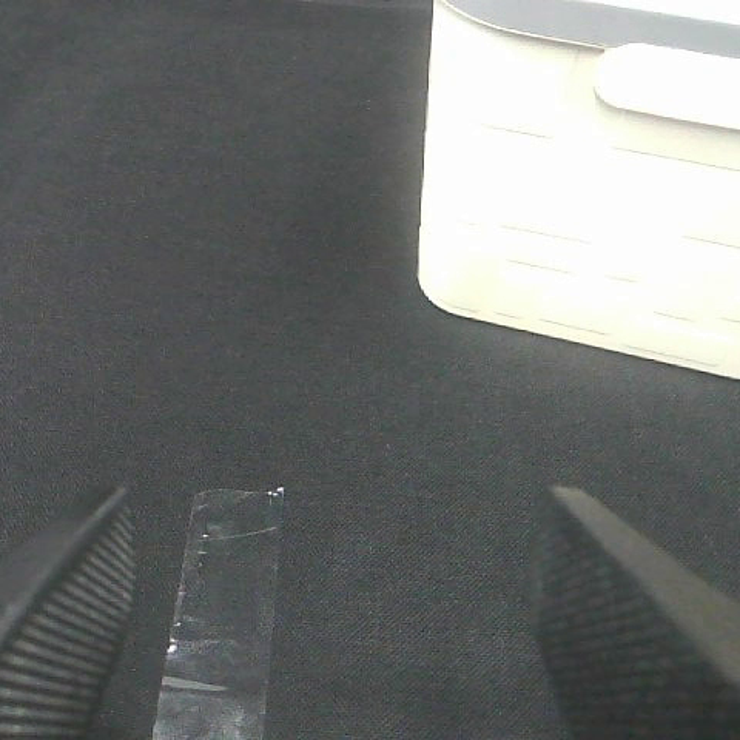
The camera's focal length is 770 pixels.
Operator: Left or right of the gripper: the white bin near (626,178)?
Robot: right
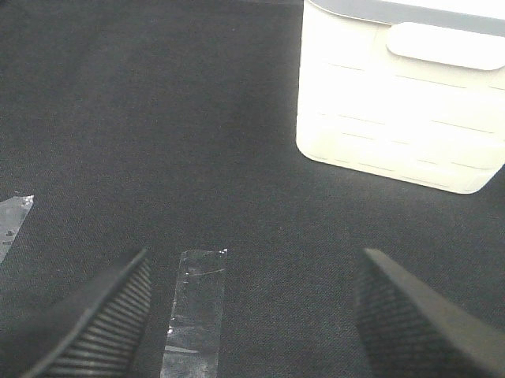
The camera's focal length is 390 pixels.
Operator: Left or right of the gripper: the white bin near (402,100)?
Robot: right
